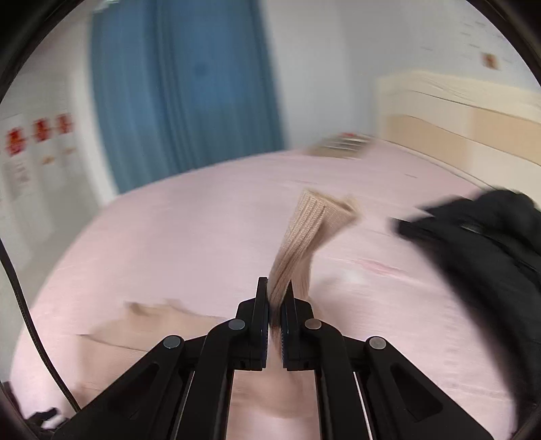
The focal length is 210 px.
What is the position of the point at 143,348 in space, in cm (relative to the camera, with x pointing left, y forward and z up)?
(24.2, 28.8, -21.7)

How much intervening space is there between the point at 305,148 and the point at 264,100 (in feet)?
2.34

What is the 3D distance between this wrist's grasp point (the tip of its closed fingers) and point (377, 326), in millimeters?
262

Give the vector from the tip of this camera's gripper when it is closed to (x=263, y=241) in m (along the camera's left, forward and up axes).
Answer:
(0.028, 0.407, 0.011)

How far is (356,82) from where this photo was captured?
149.9 centimetres

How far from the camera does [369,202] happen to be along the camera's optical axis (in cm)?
62.6

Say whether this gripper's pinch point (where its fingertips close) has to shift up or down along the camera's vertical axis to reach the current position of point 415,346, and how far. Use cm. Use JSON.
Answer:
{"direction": "down", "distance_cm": 14.5}

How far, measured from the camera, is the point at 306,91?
165.7cm

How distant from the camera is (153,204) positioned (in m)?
0.92

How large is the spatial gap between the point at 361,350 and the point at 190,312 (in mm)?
374

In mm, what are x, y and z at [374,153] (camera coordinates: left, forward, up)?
(-613, 1103, 473)

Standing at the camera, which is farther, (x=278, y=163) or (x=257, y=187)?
(x=278, y=163)

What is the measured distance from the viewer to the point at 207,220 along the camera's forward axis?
2.238 feet

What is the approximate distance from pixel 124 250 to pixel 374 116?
197.6 centimetres

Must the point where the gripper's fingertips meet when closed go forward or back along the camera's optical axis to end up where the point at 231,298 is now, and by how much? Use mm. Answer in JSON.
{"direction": "forward", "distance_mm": 263}

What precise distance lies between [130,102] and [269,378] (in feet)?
7.42

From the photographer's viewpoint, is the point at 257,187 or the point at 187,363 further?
the point at 257,187

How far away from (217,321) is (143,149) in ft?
6.54

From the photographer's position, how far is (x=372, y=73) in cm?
125.4

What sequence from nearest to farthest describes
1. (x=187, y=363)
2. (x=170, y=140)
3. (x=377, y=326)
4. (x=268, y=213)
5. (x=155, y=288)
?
(x=187, y=363), (x=377, y=326), (x=155, y=288), (x=268, y=213), (x=170, y=140)

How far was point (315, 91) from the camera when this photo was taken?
166.6 centimetres

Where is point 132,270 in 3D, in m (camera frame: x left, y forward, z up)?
(0.411, 0.499, -0.114)

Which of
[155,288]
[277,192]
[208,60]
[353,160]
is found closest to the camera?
[155,288]

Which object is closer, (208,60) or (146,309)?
(146,309)

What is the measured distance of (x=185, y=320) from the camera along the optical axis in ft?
1.11

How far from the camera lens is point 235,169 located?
1162mm

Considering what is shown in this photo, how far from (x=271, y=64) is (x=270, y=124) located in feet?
1.96
